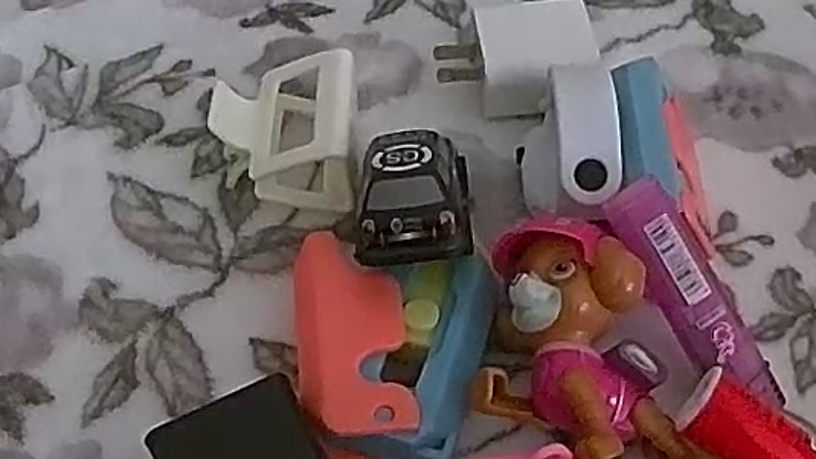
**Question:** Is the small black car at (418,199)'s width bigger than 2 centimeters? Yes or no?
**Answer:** Yes.

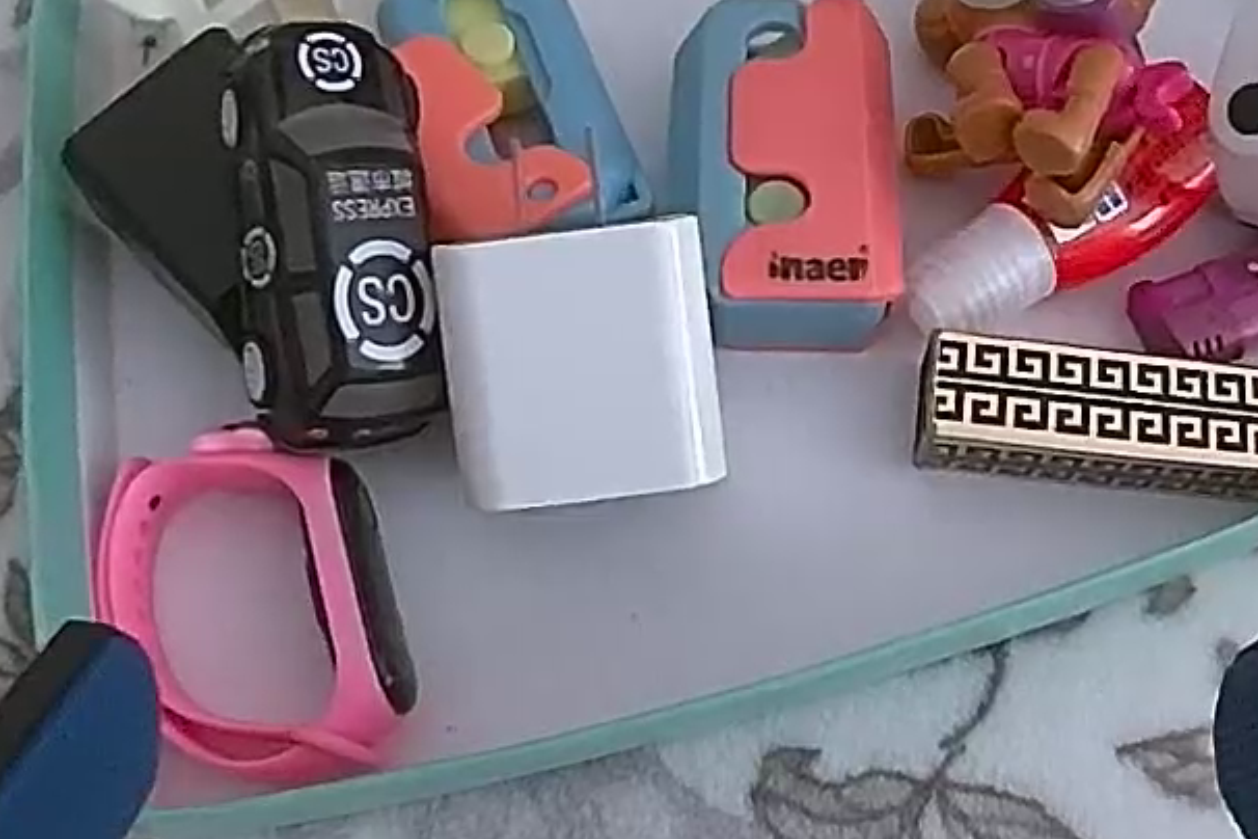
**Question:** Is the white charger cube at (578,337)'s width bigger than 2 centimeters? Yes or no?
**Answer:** Yes.

